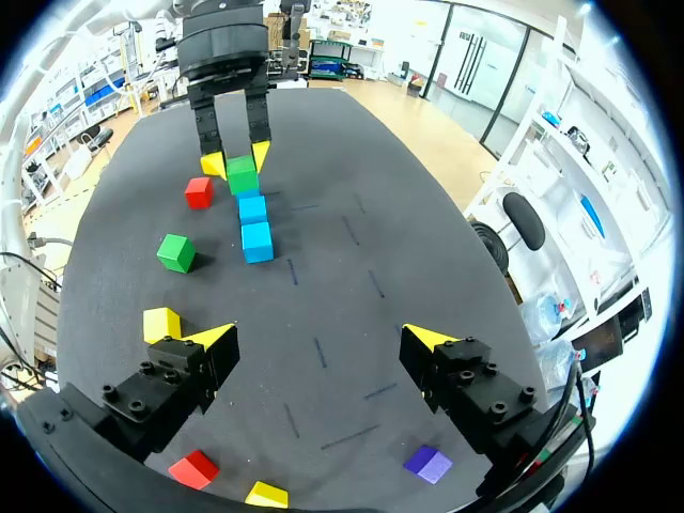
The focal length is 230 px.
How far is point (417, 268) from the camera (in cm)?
26.1
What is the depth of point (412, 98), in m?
3.025
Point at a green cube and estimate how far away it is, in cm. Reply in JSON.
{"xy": [176, 250], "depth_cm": 19.8}
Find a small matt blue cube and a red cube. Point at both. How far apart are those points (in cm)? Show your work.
Small matt blue cube: pixel (258, 245), depth: about 21.6 cm
Red cube: pixel (200, 191), depth: about 24.7 cm
Offset across the image: about 11.5 cm
Depth offset = 24.7 - 21.6 = 3.1 cm
Total distance = sqrt(offset across the image^2 + depth offset^2) = sqrt(11.5^2 + 3.1^2) = 11.9 cm
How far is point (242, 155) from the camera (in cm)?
34.5
